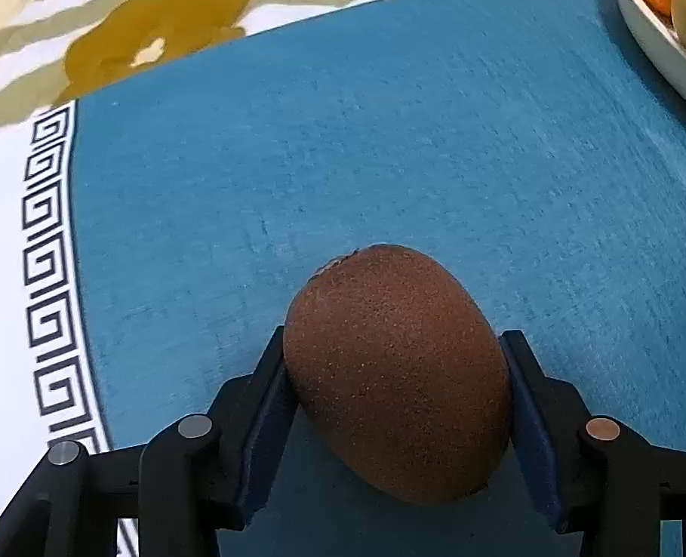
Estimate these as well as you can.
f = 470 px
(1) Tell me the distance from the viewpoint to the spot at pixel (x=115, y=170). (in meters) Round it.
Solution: Approx. 0.17 meters.
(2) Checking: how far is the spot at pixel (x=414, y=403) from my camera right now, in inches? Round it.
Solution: Approx. 4 inches.
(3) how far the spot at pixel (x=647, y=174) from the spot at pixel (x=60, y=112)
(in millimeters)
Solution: Approx. 264 millimeters.
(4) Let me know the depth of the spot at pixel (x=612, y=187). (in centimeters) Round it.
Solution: Approx. 15 centimeters.
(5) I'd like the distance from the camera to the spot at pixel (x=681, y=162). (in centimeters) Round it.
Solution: Approx. 15 centimeters.
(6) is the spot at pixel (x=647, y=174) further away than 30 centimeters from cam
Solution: No.
